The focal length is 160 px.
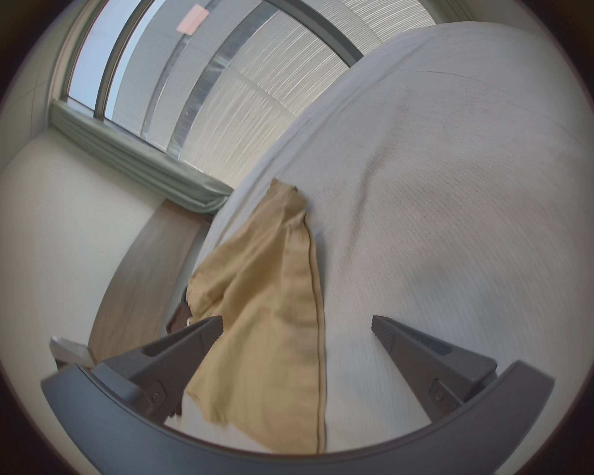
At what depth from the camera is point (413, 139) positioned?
11.8 cm

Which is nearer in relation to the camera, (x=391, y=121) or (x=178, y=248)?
(x=391, y=121)

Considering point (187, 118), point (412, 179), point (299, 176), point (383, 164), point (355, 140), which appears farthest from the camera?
point (187, 118)

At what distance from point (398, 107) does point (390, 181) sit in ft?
0.456

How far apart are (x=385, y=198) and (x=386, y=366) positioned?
0.119m

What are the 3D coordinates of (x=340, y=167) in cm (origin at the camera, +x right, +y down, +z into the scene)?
(5.8, -9.2, 19.4)

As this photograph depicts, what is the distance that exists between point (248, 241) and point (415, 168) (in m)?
0.267

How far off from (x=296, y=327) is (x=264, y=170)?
0.579 meters

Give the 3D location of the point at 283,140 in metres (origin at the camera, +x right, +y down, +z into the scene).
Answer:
(-0.059, -0.452, 0.672)

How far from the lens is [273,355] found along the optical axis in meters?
0.132

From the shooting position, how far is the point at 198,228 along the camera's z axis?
1203 mm

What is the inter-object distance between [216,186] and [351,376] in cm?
140.8

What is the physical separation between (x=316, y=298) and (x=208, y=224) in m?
1.416

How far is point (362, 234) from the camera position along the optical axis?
0.125 meters

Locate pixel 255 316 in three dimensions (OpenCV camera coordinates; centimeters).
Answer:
(-4.8, 9.3, 17.6)

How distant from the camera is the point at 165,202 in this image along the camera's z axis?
1107mm

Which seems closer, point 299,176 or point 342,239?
point 342,239

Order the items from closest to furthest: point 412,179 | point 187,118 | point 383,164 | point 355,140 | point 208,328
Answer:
point 208,328
point 412,179
point 383,164
point 355,140
point 187,118

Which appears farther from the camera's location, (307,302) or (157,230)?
(157,230)

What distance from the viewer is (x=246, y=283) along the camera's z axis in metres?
0.193

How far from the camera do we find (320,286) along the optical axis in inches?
5.26

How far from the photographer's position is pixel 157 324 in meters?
0.671

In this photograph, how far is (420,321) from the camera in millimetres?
66
